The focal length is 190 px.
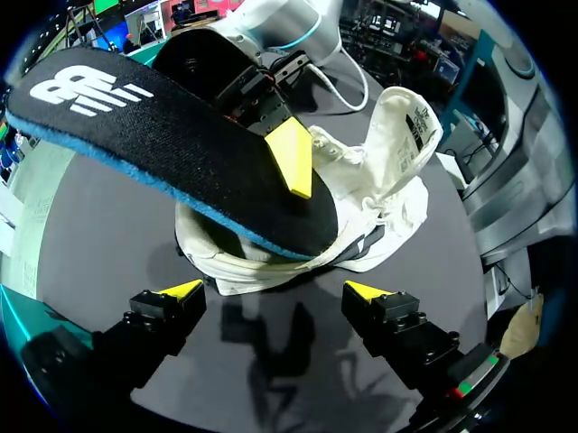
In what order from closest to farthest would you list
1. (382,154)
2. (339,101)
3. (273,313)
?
1. (382,154)
2. (273,313)
3. (339,101)

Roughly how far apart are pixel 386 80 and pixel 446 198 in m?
2.874

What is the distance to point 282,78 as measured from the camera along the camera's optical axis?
0.390ft

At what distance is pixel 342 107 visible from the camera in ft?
1.173

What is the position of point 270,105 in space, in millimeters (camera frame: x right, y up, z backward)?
(-8, 72, -109)

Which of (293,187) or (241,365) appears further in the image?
(241,365)

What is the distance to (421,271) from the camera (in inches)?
8.01

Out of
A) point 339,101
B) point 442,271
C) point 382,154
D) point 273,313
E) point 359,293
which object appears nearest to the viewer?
point 359,293

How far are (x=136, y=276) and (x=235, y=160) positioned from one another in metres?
0.218

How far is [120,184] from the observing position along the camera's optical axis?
23.6cm

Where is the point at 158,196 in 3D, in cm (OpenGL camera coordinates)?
(-17.8, 2.8, -23.1)

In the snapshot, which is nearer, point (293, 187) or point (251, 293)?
point (293, 187)

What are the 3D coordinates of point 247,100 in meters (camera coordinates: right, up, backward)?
(-0.025, 0.082, -0.117)

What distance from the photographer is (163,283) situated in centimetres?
18.1

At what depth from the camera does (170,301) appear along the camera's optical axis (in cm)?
6.2

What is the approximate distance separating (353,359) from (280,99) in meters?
0.252

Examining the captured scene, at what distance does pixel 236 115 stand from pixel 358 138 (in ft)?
0.853

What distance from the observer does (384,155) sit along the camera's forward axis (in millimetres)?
143

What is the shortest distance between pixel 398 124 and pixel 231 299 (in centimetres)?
22.7

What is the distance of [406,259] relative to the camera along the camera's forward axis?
211 mm

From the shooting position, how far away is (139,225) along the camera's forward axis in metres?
0.209

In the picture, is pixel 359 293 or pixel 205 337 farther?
pixel 205 337

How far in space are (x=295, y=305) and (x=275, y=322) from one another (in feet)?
0.094
